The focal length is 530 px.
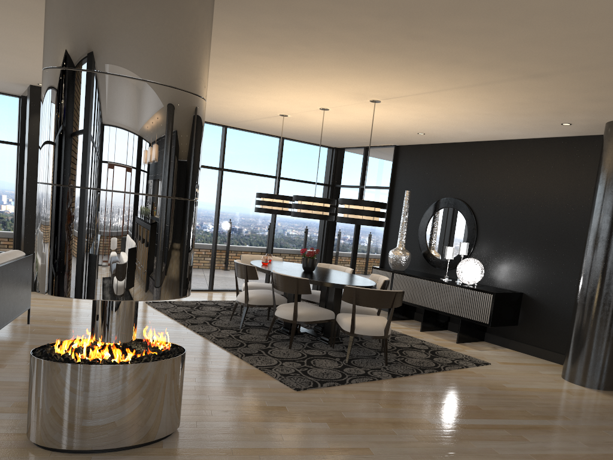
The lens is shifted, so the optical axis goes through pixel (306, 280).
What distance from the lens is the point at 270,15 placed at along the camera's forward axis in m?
3.48

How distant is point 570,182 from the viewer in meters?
6.36

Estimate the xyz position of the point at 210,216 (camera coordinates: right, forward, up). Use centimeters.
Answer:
(-159, 872, 106)

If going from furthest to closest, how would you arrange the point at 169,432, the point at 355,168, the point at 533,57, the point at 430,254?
the point at 355,168, the point at 430,254, the point at 533,57, the point at 169,432

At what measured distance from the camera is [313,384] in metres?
4.59

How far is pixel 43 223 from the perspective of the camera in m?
2.83

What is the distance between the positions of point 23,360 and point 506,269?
18.8ft

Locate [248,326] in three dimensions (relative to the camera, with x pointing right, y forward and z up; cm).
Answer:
(-72, 655, -56)

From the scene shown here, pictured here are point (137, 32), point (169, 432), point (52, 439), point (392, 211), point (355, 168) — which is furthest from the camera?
point (355, 168)

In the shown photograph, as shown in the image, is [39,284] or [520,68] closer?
[39,284]

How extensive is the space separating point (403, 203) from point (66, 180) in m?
6.49

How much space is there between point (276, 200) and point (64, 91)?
4394 mm

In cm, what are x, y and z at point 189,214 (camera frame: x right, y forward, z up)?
(-69, 313, 39)

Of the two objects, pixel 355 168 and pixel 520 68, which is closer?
pixel 520 68

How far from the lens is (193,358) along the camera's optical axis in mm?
5029

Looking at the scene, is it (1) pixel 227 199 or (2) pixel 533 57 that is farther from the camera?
(1) pixel 227 199

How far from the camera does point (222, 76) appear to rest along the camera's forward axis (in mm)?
5308

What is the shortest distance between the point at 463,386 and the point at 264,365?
75.7 inches

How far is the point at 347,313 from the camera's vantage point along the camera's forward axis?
5.79m

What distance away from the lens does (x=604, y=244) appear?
5372 mm

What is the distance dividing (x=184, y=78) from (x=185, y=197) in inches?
25.7

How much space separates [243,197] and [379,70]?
191 inches

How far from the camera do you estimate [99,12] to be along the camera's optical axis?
2662 mm
